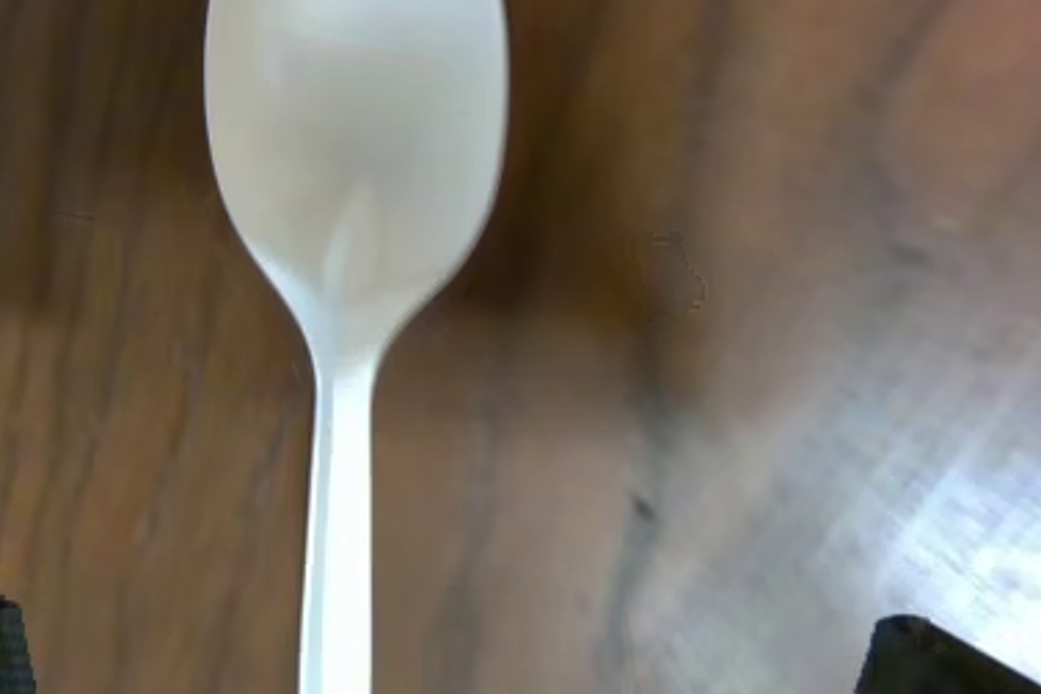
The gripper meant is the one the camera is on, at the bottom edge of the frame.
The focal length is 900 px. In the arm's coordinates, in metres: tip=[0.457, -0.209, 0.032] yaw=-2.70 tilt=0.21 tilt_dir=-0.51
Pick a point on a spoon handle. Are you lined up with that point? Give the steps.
Spoon handle: at (340, 535)
Where the gripper would land: (471, 518)
Error right in the picture ≈ -0.020 m
Error up in the picture ≈ -0.004 m
Picture right, in the arm's axes = (cos(yaw), sin(yaw)) = (cos(-2.70), sin(-2.70)) = (-0.904, -0.427)
Picture up, in the arm's axes = (-sin(yaw), cos(yaw)) = (0.427, -0.904)
Move = error right × picture right + error up × picture up = -0.020 × (-0.904, -0.427) + (-0.004) × (0.427, -0.904) = (0.016, 0.012) m
New position = tip + move = (0.457, -0.209) + (0.016, 0.012) = (0.473, -0.197) m
Length of the move = √(0.016² + 0.012²) = 0.02000 m
Lined up (within 0.02 m)? 0.02000 ≥ 0.02, so no
